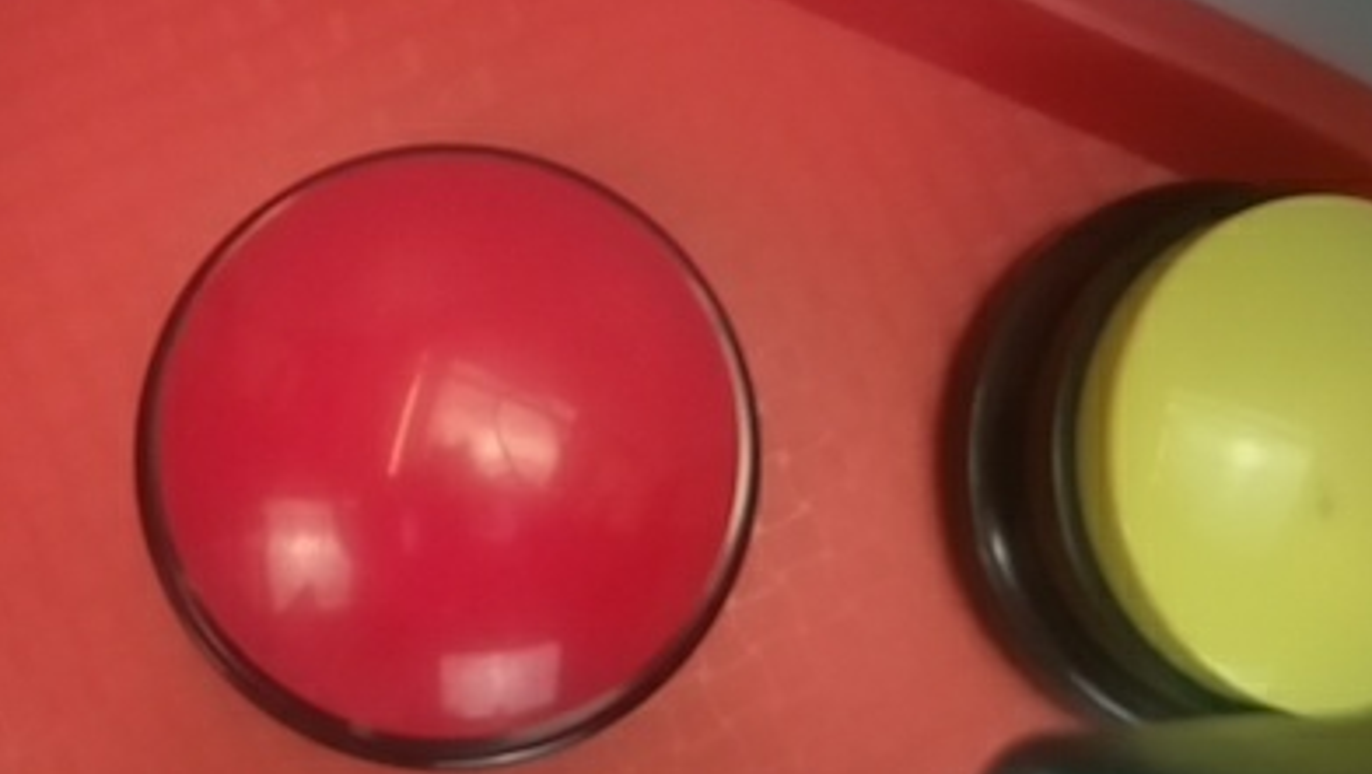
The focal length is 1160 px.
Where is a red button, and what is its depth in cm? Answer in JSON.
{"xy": [446, 457], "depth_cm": 13.6}
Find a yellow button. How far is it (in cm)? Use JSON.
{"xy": [1296, 457], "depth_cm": 14.4}
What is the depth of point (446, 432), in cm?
13.6
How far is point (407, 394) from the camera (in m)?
0.14
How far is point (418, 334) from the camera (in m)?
0.14
